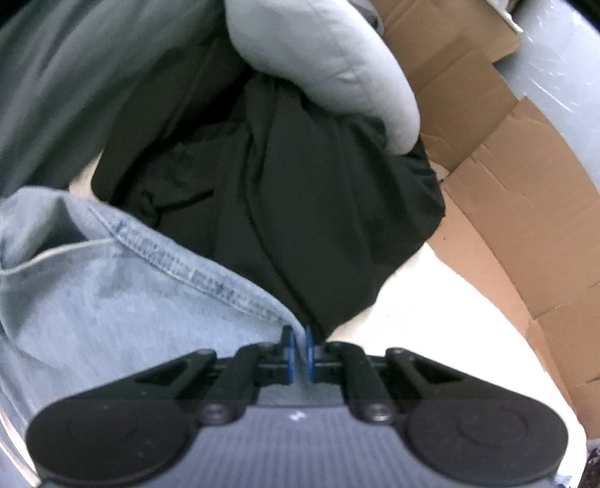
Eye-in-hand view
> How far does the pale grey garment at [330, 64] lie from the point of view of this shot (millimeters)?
155 mm
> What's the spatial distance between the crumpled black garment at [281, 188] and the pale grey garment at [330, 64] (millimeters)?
96 mm
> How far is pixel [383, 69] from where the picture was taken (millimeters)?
159 mm
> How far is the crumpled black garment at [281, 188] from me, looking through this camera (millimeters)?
172 mm
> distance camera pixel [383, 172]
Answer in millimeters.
184 mm
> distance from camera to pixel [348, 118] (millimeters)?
175 mm
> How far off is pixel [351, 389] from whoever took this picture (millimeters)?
69 mm
